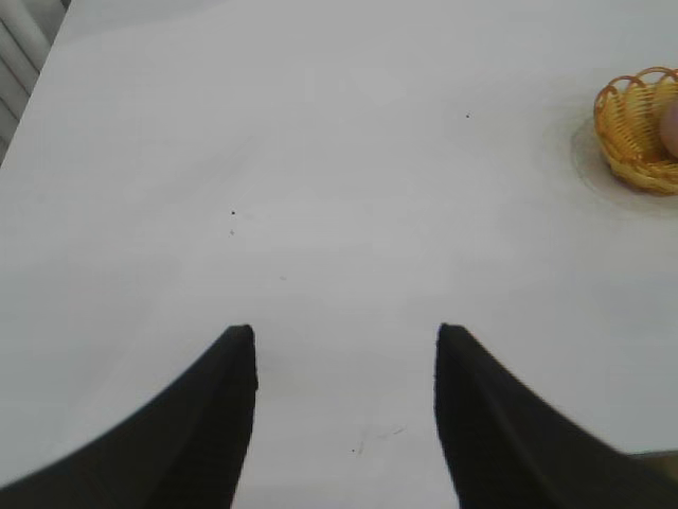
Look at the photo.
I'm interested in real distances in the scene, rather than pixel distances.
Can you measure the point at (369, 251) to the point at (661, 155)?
24.7 centimetres
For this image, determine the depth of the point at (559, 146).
47.3 centimetres
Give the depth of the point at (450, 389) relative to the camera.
10.9 centimetres
